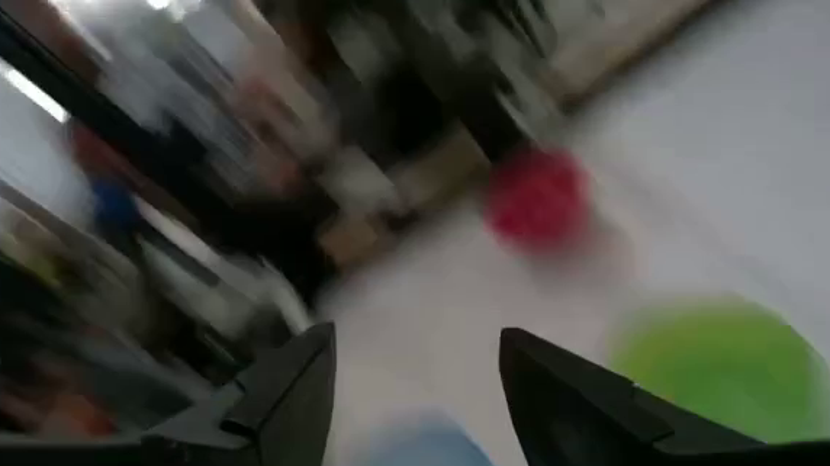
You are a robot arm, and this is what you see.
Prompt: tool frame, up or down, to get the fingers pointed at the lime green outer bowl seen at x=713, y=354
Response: Down.

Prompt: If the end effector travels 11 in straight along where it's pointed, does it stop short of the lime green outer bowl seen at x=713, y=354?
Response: no

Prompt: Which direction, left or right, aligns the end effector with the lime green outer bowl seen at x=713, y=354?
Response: Right.

